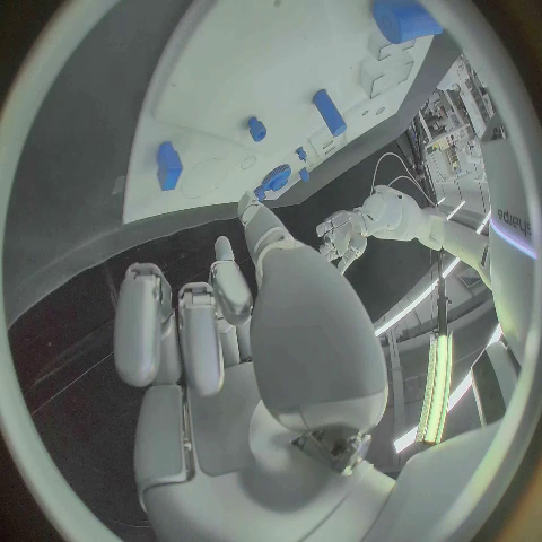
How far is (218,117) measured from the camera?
0.083 m

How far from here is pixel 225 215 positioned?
0.320 m

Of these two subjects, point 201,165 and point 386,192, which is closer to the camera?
point 201,165

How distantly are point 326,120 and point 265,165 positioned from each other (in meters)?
0.129

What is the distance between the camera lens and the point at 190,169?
12.9 cm

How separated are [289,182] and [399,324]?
11.837 feet

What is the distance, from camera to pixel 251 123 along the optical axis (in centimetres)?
9.9

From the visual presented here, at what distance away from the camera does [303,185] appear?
1.560 ft

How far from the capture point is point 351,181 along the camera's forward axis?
2.154 ft

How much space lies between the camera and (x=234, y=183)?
218mm

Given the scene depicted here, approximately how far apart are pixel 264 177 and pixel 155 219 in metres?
0.191

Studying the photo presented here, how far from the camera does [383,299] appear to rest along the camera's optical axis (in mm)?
1082

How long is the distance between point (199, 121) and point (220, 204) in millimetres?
187

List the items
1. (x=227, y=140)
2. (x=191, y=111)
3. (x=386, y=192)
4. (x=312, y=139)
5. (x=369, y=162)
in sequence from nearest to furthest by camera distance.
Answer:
1. (x=191, y=111)
2. (x=227, y=140)
3. (x=312, y=139)
4. (x=386, y=192)
5. (x=369, y=162)

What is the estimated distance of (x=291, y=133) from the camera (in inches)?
6.01

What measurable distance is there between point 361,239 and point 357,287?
941 millimetres

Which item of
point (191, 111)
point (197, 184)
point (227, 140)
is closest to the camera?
point (191, 111)

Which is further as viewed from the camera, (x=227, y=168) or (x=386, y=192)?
(x=386, y=192)

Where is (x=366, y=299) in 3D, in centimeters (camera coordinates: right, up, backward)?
(83.1, -19.2, -109.7)

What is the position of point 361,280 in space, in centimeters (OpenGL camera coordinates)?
(75.6, -6.2, -106.5)

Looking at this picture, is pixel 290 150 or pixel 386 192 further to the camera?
pixel 386 192

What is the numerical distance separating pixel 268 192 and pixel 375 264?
110.2 cm

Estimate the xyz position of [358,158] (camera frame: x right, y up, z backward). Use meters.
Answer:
(0.374, 0.364, -0.487)
